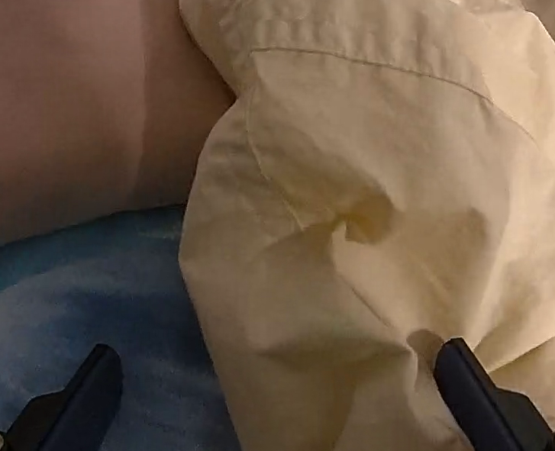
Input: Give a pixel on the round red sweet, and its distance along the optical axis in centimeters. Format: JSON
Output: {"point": null, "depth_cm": null}
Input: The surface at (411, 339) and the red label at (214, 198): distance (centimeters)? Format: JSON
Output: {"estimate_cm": null}
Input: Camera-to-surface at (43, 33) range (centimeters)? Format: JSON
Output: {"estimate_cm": 11.9}
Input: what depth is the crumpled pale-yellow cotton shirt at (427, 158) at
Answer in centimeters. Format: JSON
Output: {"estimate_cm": 10.9}
